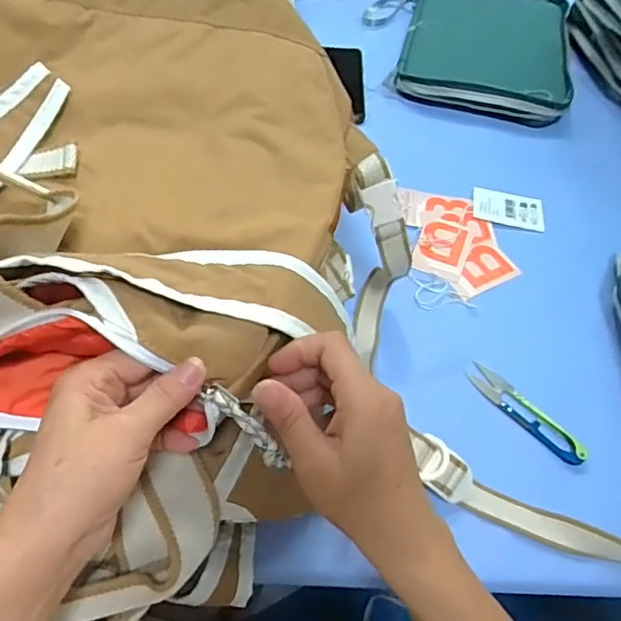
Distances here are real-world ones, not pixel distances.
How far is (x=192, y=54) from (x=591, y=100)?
65.7cm

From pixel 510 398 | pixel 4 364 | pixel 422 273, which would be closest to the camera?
pixel 4 364

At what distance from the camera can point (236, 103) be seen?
17.25 inches

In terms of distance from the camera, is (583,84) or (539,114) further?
(583,84)

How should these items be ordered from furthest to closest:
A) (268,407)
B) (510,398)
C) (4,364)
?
(510,398) → (4,364) → (268,407)

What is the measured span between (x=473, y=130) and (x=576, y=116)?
22.9 cm

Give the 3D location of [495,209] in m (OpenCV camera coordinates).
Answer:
(0.213, -0.116, 0.657)

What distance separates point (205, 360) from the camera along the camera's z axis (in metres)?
0.296

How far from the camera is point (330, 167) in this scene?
424 mm

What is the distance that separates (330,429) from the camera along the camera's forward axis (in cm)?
29.7

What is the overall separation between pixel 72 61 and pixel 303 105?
18.1 cm

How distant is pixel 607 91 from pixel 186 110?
676 mm

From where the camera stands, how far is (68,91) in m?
0.427

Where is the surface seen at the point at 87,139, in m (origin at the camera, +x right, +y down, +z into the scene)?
(-0.162, -0.124, 0.415)

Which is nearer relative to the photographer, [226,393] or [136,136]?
[226,393]

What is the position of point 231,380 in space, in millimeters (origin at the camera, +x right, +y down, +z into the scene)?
(-43, 38, 306)

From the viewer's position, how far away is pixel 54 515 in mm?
237

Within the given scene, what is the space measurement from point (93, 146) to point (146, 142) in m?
0.038

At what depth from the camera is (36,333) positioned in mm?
294

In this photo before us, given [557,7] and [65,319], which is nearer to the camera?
[65,319]

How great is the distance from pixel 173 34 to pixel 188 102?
0.223 ft

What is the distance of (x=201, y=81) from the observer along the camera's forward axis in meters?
0.442

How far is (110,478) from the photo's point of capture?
250mm
